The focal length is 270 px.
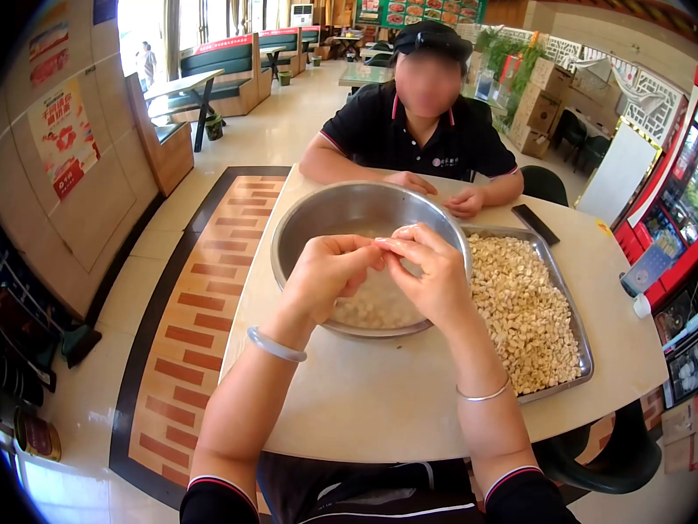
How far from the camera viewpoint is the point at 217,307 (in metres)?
1.21

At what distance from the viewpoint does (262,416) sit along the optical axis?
0.26m

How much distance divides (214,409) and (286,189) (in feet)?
1.75

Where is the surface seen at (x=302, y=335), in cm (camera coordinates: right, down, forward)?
(-4.9, 7.6, 27.0)

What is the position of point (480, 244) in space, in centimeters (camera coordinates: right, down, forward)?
(26.9, -3.6, 50.4)

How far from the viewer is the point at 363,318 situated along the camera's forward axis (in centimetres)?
39.3

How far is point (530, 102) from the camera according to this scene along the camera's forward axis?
2.13 m

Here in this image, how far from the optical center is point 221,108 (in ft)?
7.53

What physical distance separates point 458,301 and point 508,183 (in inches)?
21.28

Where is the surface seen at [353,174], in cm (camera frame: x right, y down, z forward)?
(1.0, -20.2, 59.5)

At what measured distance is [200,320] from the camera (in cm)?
113.9

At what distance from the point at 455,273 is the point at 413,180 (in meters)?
0.35

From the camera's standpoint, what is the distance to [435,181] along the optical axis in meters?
0.64

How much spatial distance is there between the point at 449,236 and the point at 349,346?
241mm

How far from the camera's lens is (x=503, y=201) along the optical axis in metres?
0.62

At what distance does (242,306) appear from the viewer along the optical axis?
1.447ft

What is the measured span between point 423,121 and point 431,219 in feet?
1.17
